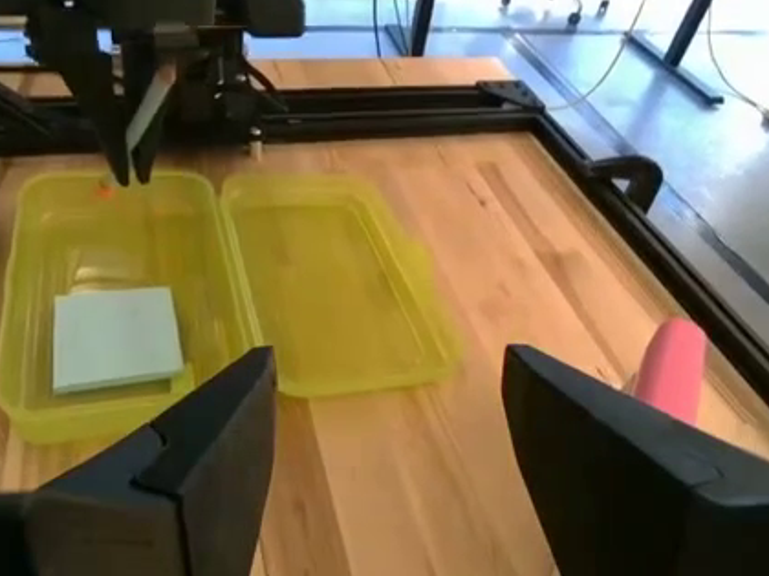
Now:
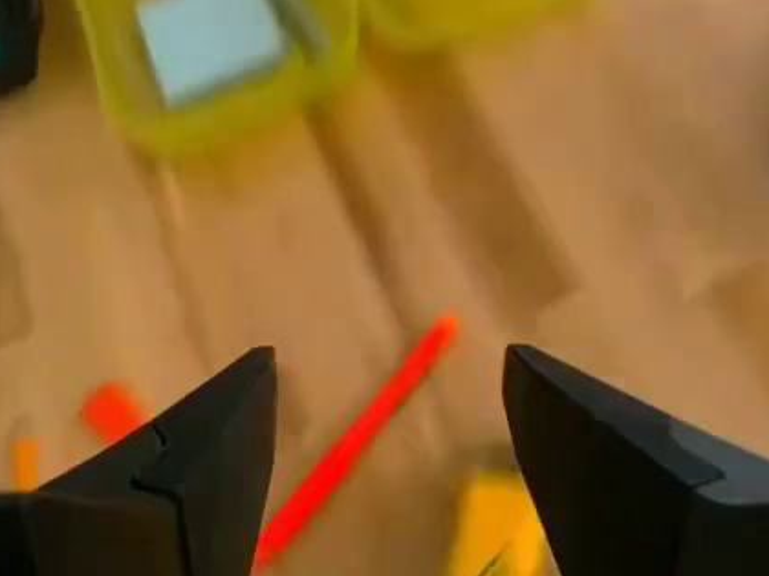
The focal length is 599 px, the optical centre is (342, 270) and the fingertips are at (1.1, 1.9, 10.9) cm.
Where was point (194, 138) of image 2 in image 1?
[62, 427]
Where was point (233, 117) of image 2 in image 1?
[107, 420]
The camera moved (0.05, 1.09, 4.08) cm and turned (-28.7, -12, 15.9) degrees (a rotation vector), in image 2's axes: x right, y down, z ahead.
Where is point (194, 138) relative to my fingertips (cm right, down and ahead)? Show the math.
Match in image 1: (62, 427)
Lens distortion: small, but the point shifts too little to triangulate reliably
Estimated depth ≈ 32.4 cm
Right of the camera = (x − centre x) × depth / focal length = (194 − 342) × 32.4 / 599 = -8.0 cm
Down from the camera = (y − centre y) × depth / focal length = (138 − 270) × 32.4 / 599 = -7.1 cm
From the fingertips = (right, down, depth) − fingertips = (-8.0, -7.1, 32.4) − (1.1, 1.9, 10.9) = (-9.1, -9.0, 21.5) cm
Between the fingers? no
